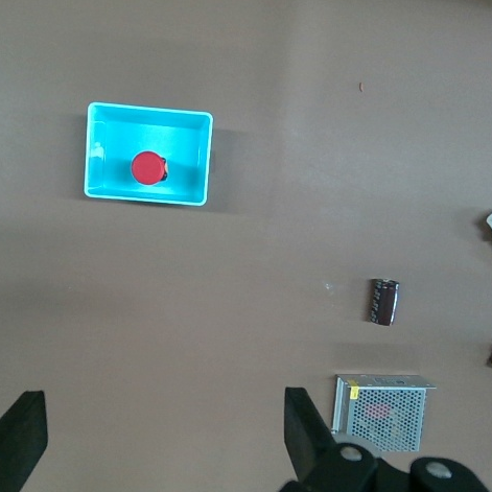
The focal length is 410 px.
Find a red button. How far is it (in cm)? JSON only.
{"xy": [149, 166], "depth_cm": 46.2}
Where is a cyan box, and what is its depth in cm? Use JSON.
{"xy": [195, 159], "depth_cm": 54.3}
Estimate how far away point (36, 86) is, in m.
0.521
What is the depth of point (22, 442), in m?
0.129
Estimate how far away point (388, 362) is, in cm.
59.5
